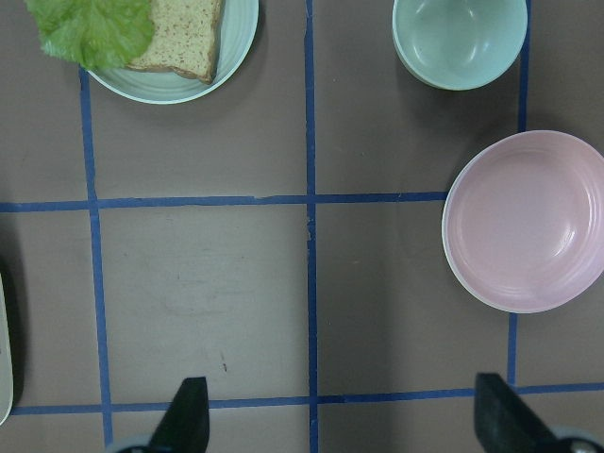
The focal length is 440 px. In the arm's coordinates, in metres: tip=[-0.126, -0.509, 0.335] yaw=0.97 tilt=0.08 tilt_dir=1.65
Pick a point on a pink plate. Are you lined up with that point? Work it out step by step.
Pink plate: pixel (523, 226)
Spot straight below the gripper: (300, 259)
Offset right in the picture: about 0.258 m
Offset up in the picture: about 0.031 m
Picture right, in the arm's axes = (cos(yaw), sin(yaw)) = (cos(0.97), sin(0.97)) = (0.565, 0.825)
Picture up, in the arm's axes = (-sin(yaw), cos(yaw)) = (-0.825, 0.565)
Move = offset right * picture right + offset up * picture up = 0.258 * (0.565, 0.825) + 0.031 * (-0.825, 0.565) = (0.120, 0.230) m
New position = tip + move = (-0.126, -0.509) + (0.120, 0.230) = (-0.006, -0.279) m
Distance to move = sqrt(0.120^2 + 0.230^2) = 0.259 m
Lined up (within 0.02 m)? 0.259 >= 0.02, so no
